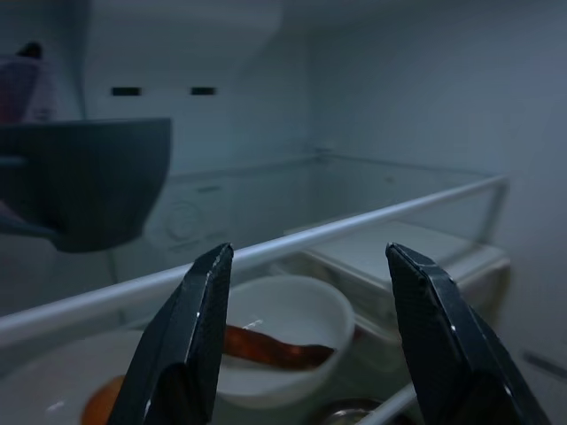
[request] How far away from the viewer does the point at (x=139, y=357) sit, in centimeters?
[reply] about 6.8 centimeters
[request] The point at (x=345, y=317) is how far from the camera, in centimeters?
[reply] about 35.0 centimeters
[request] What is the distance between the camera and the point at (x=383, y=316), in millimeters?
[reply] about 333 millimeters
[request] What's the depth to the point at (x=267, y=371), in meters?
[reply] about 0.324 meters
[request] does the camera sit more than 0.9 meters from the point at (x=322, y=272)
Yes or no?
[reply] no
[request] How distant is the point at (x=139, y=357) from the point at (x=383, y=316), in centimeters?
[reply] about 30.0 centimeters
